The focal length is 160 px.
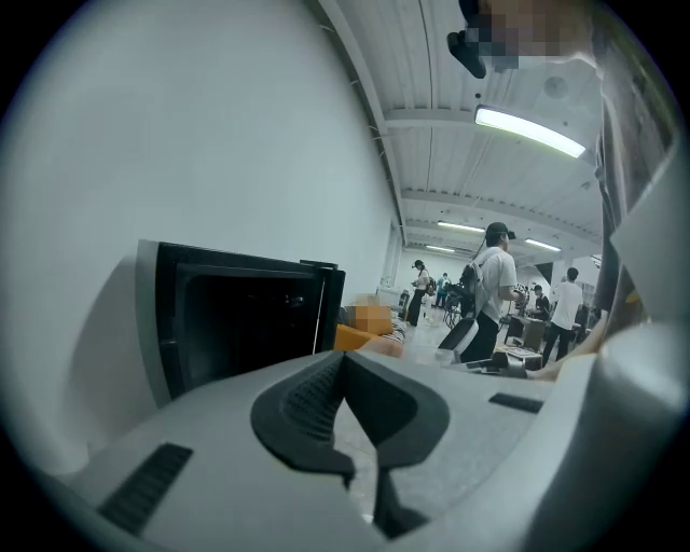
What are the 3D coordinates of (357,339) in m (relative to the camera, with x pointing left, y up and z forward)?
(-0.116, -0.548, 1.314)

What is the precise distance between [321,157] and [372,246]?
1.591m

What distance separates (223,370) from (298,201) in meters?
0.852

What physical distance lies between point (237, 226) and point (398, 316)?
2483 millimetres

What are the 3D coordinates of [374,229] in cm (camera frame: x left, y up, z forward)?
(-45.3, 66.2, 230.4)

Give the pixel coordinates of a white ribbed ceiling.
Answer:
(431, 77)

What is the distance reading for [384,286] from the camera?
358.0 cm

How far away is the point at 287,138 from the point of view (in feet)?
2.054

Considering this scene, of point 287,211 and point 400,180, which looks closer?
point 287,211

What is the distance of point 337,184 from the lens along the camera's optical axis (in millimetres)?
1149

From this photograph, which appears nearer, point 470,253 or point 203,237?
point 203,237

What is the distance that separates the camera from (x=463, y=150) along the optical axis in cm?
151.8

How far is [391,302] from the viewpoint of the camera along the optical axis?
3.178 metres

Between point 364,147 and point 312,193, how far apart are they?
3.574 ft

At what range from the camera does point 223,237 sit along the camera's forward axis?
502 mm

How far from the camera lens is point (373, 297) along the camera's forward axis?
296.1 cm

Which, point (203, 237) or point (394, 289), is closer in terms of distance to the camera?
point (203, 237)

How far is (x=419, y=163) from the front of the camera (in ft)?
6.774
